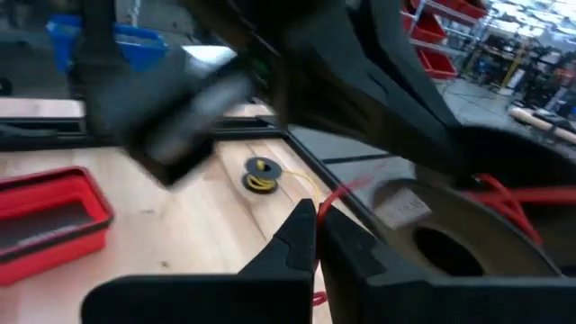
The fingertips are 24.7 cm off the work surface.
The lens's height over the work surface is 31.6 cm.
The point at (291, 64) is 29.1 cm above the work surface.
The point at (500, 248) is 26.2 cm above the work surface.
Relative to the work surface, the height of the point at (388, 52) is 30.2 cm.
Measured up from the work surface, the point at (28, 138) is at 2.1 cm.
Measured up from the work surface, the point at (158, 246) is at 0.0 cm.
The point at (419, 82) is 29.6 cm above the work surface.
